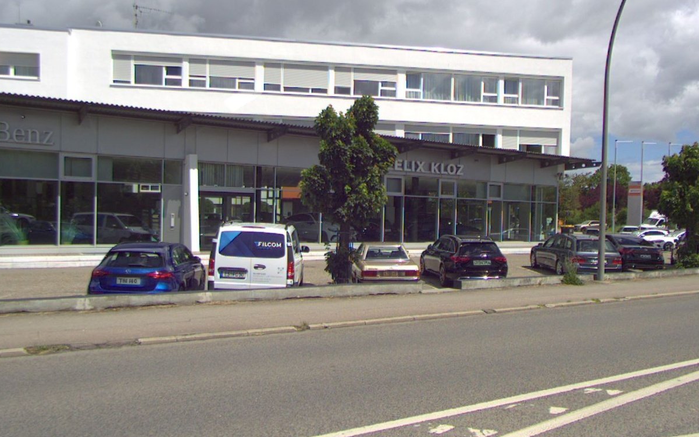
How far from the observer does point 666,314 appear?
10.1 m

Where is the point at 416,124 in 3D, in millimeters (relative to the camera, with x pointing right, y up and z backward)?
(3810, 5204, -33048)

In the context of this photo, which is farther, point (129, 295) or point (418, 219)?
point (418, 219)

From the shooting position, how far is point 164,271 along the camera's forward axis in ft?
36.1

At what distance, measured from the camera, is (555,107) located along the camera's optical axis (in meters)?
34.2

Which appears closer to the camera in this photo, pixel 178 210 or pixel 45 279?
pixel 45 279

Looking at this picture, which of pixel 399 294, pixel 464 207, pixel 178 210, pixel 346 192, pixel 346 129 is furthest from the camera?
pixel 464 207

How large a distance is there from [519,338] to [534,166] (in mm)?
27433

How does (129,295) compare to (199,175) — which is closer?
(129,295)

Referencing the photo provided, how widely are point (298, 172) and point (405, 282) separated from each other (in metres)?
3.60

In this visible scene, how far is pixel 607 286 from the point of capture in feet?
46.1

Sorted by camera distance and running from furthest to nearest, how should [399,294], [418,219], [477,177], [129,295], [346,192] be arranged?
[418,219], [477,177], [346,192], [399,294], [129,295]

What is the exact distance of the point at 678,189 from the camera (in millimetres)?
23884

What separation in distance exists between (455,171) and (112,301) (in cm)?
2326

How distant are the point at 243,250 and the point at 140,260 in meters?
2.03

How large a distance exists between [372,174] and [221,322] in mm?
6786

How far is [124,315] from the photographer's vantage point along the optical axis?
27.0 ft

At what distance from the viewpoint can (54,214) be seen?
64.6ft

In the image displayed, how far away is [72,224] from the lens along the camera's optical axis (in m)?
20.2

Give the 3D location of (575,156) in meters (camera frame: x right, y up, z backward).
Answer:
(13.29, 3.49, -34.22)

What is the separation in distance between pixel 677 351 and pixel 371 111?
348 inches

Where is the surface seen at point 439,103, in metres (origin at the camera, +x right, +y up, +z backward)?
(5.10, 6.30, -32.98)

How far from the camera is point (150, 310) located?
866 centimetres
